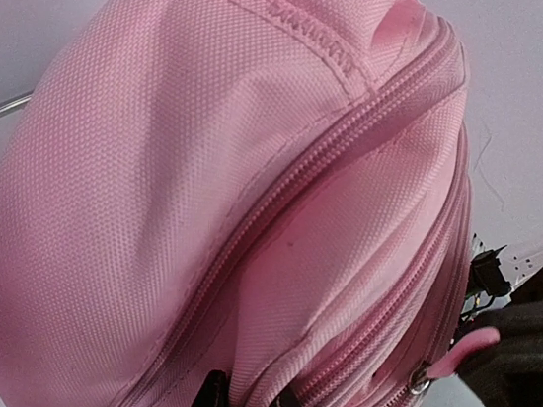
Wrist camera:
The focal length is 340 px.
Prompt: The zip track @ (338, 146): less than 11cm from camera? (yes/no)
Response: Yes

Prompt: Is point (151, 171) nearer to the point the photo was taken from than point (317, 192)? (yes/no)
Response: Yes

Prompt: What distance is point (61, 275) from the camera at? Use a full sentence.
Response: Relative to the camera, point (61, 275) sits at a depth of 5.8cm.

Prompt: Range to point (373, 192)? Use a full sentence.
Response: Looking through the camera, point (373, 192) is about 7.7cm away.

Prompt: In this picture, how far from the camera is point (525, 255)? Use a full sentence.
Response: In camera coordinates, point (525, 255) has a depth of 47.3cm.

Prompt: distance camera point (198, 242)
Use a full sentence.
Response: The scene depth at point (198, 242) is 7.4cm.

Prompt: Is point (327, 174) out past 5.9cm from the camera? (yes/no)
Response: Yes

